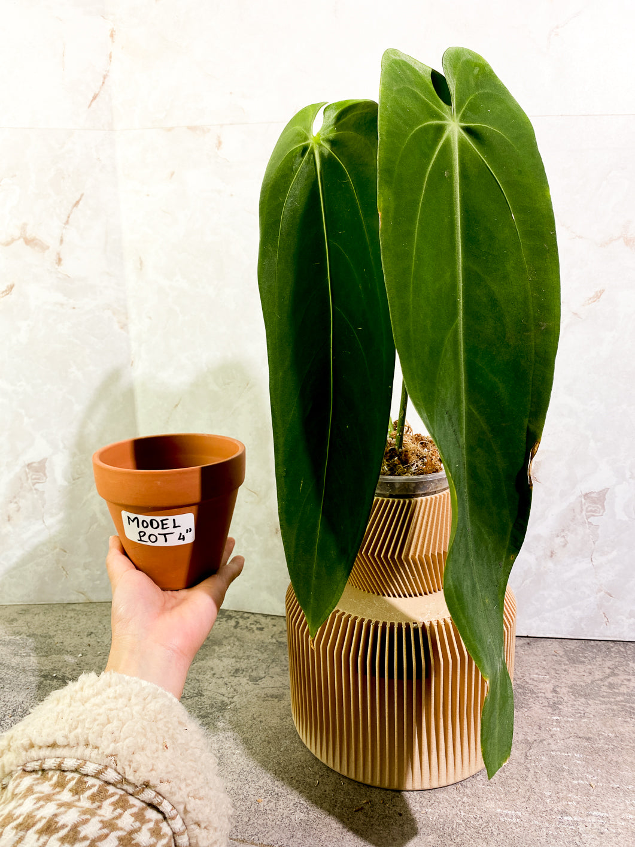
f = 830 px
Actual length of the anthurium plant at (451, 322), please.
a) 224 mm
b) 483 mm
Answer: b
What's the dark green leaf at (470, 322)'s width?
a) 105 mm
b) 74 mm
Answer: a
Give an estimate of the distance between the tan ribbed planter at (393, 656) and the anthurium plant at (451, 322).
a) 200 mm
b) 304 mm
Answer: b
For my depth test, please say which of the anthurium plant at (451, 322) and the tan ribbed planter at (393, 656) is the farther object.
a) the tan ribbed planter
b) the anthurium plant
Answer: a
Would the anthurium plant at (451, 322) go between two walls 410 mm apart?
a) No
b) Yes
Answer: b
